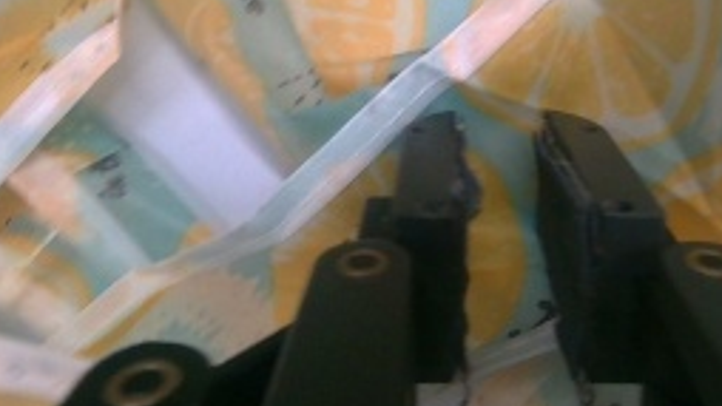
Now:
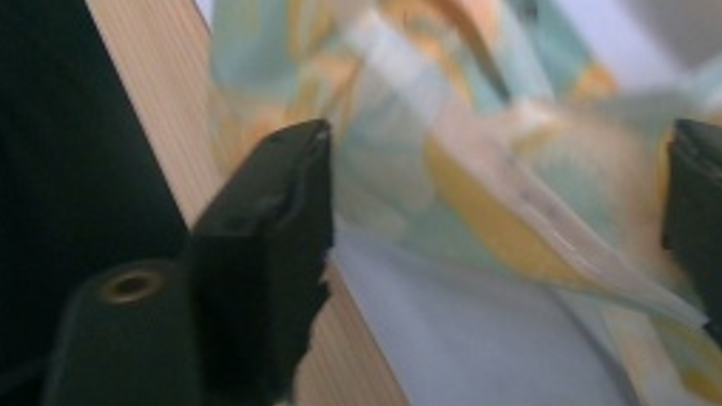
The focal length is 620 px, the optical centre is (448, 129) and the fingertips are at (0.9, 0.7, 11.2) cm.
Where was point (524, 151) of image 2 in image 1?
[129, 329]
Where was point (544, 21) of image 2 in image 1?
[134, 190]
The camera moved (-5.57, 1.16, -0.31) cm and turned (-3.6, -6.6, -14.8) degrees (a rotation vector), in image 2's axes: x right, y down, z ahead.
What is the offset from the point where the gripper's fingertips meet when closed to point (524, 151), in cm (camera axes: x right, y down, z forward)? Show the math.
Same point in image 1: (129, 329)
Lens distortion: small
With the camera's turn undone = (129, 329) rotated by (3.6, 6.6, 14.8) degrees = (185, 205)
Parallax in x = 185 - 524 = -339 px
Pixels from centre = 185 - 448 = -263 px
Depth = (focal length × move right - pixels from centre × move ahead) / parallax = (620 × (-5.57) - (-263) × (-0.31)) / (-339) = (-3453.4 - 81.53) / (-339) = -3534.93 / (-339) = 10.4 cm
Right of the camera = (x - centre x) × depth / focal length = (524 - 448) × 10.4 / 620 = 1.3 cm
Down from the camera = (y - centre y) × depth / focal length = (151 - 129) × 10.4 / 620 = 0.4 cm
From the fingertips = (right, down, depth) - fingertips = (1.3, 0.4, 10.4) - (0.9, 0.7, 11.2) = (0.4, -0.3, -0.8) cm
Would closing now pinch that exact spot? yes
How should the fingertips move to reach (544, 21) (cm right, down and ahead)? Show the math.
Same point in image 1: (134, 190)
Lens distortion: small
With the camera's turn undone = (134, 190) rotated by (3.6, 6.6, 14.8) degrees = (219, 80)
Parallax in x = 219 - 544 = -325 px
Pixels from centre = 219 - 448 = -229 px
Depth = (focal length × move right - pixels from centre × move ahead) / parallax = (620 × (-5.57) - (-229) × (-0.31)) / (-325) = (-3453.4 - 70.99) / (-325) = -3524.39 / (-325) = 10.8 cm
Right of the camera = (x - centre x) × depth / focal length = (544 - 448) × 10.8 / 620 = 1.7 cm
Down from the camera = (y - centre y) × depth / focal length = (21 - 129) × 10.8 / 620 = -1.9 cm
From the fingertips = (right, down, depth) - fingertips = (1.7, -1.9, 10.8) - (0.9, 0.7, 11.2) = (0.8, -2.6, -0.4) cm
Would closing now pinch that exact spot? no
